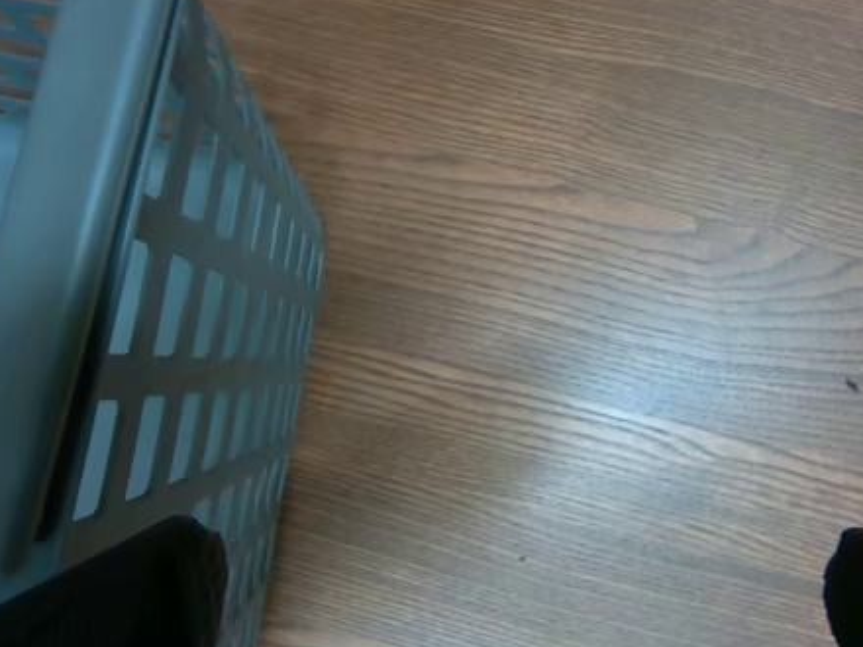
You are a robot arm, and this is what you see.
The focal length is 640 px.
> The distance from the gripper fingertips to the grey basket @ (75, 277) is what? Reply in plain English.
The gap between the jaw tips and the grey basket is about 0.085 m.
